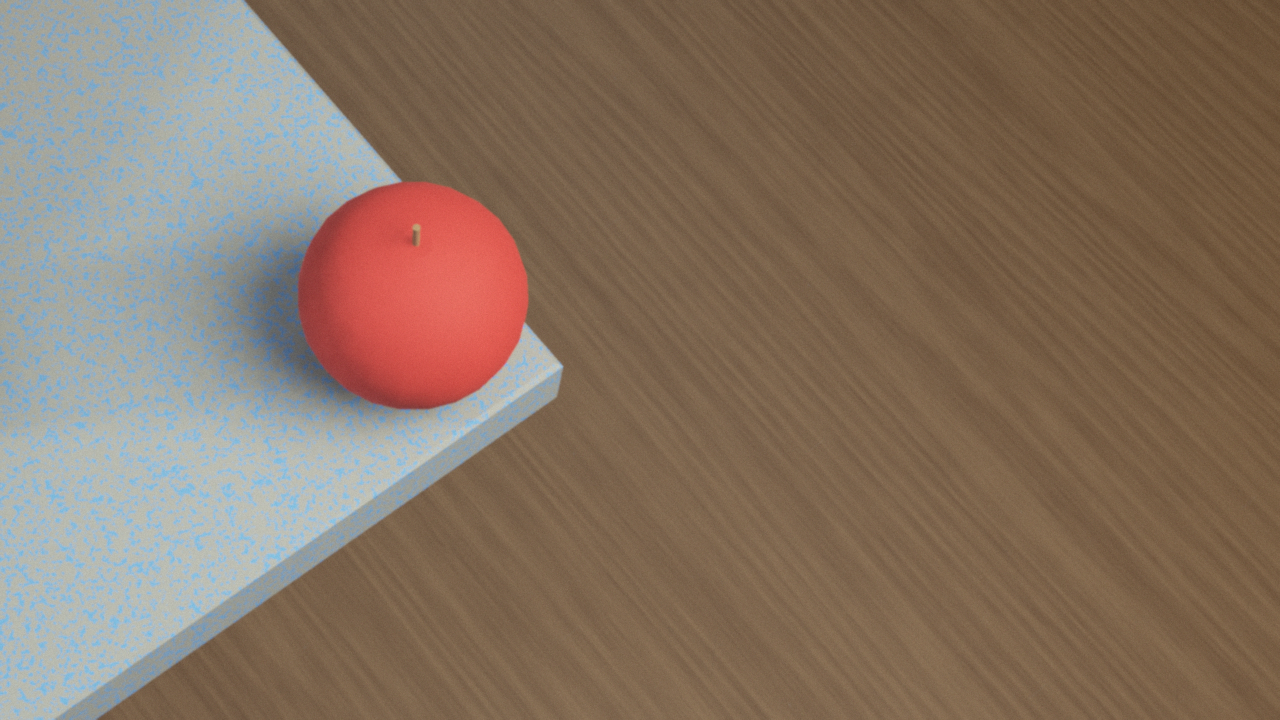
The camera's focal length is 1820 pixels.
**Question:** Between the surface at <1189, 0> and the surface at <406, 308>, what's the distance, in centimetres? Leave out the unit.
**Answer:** 163.8

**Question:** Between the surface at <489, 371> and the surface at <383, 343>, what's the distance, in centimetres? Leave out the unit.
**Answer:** 4.1

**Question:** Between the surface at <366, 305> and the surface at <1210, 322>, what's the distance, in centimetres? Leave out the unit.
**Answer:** 141.7

